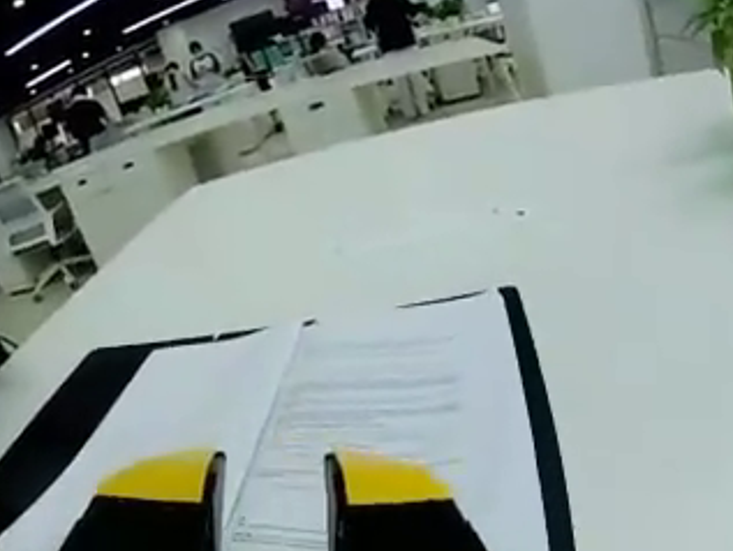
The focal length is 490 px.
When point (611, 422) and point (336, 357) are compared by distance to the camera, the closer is point (611, 422).
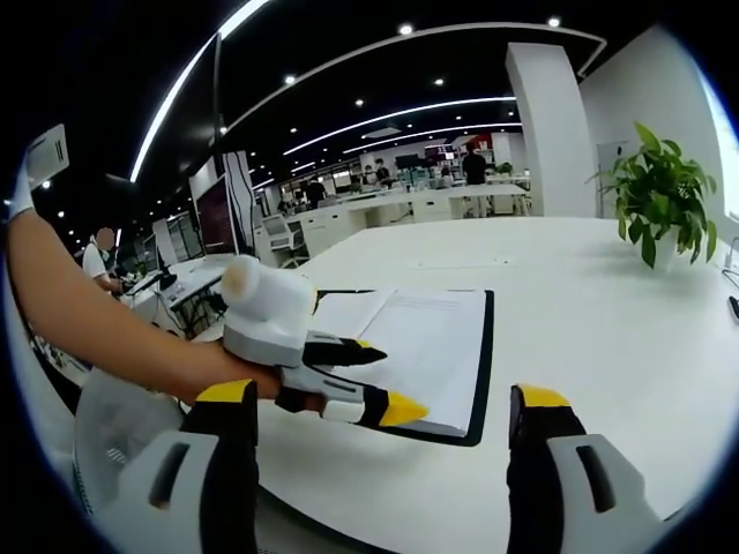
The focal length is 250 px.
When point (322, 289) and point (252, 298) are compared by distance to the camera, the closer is point (252, 298).
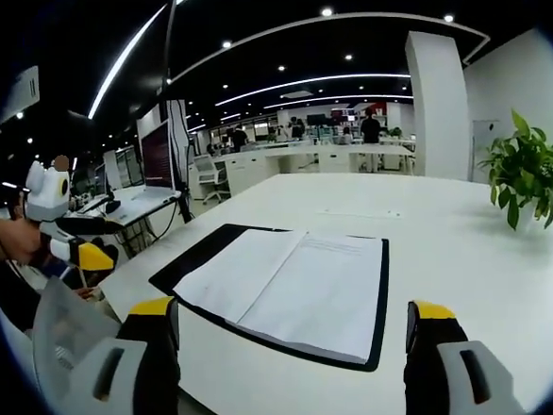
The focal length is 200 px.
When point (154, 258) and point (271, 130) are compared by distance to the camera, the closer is point (154, 258).
